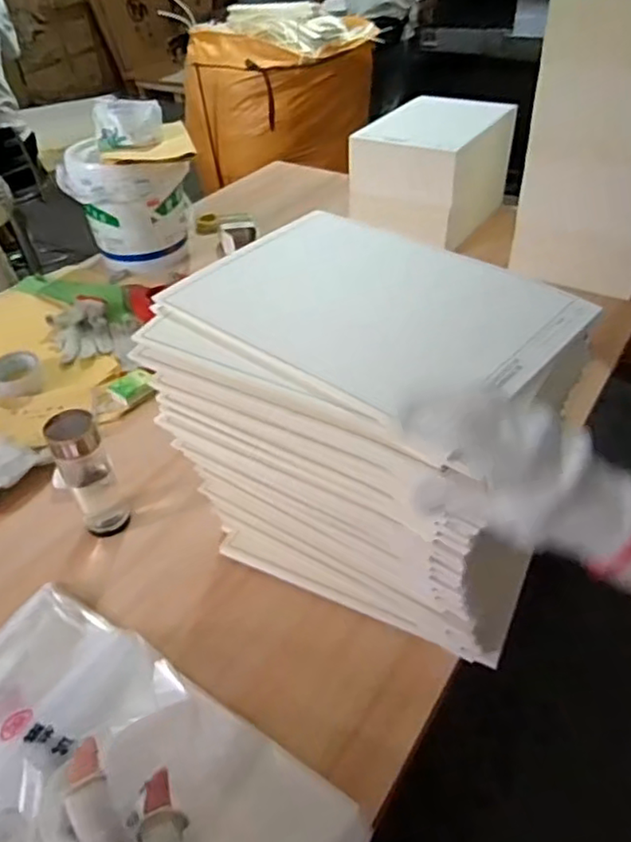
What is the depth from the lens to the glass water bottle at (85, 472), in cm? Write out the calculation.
Edges: (62, 411), (111, 535)
Actual size across the view ≈ 18.2 cm
Size in pixels = √((111 - 62)² + (535 - 411)²) = 133 px
Focal length ≈ 620 px
Distance = focal length · actual size / size in pixels = 620 · 18.2 / 133 = 84.8 cm
